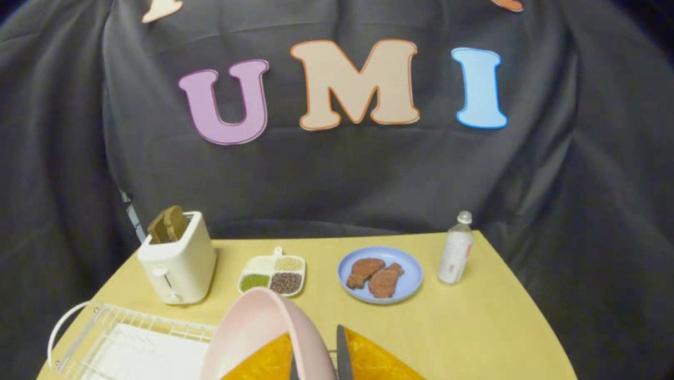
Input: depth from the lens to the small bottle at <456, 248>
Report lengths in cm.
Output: 50.9 centimeters
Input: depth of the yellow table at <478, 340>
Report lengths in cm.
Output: 38.4 centimeters
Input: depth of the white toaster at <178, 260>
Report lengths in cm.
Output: 46.1 centimeters
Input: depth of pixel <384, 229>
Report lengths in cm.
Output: 86.4 centimeters
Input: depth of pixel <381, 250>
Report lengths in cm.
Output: 65.6 centimeters
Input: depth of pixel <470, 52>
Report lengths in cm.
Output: 63.7 centimeters
